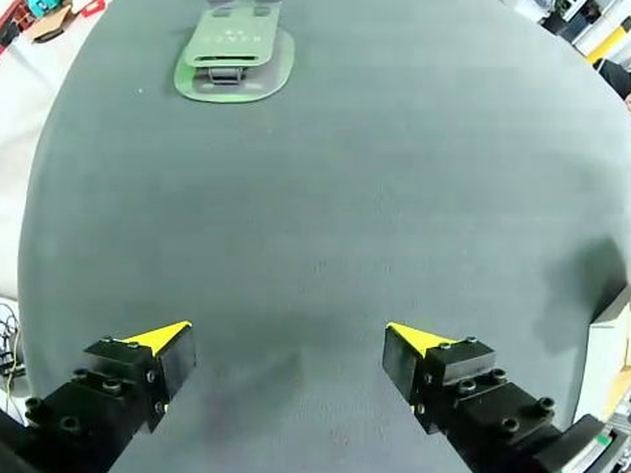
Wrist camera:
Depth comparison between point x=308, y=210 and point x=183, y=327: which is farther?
point x=308, y=210

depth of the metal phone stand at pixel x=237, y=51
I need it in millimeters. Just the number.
140

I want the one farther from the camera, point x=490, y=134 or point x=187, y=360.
point x=490, y=134

